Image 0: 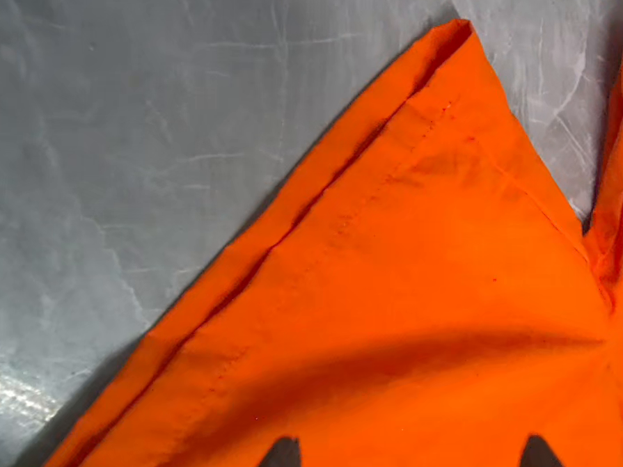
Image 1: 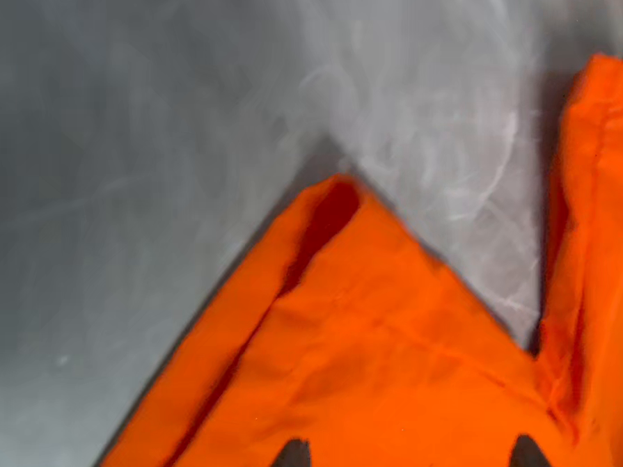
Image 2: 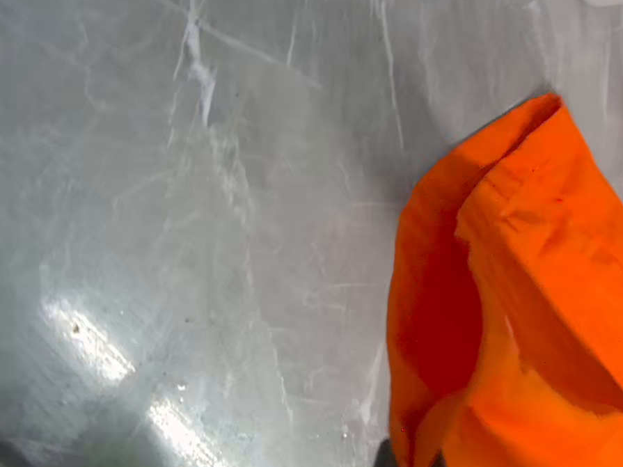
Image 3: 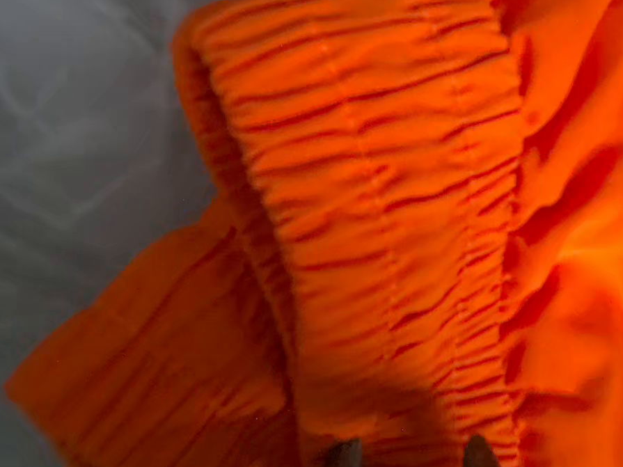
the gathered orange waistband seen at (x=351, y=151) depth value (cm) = 7.6
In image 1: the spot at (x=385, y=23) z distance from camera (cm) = 18.1
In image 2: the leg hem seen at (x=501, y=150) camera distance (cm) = 26.5
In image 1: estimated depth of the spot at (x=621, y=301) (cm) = 24.4
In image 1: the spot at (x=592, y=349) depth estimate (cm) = 24.4
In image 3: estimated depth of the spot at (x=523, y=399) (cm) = 10.2
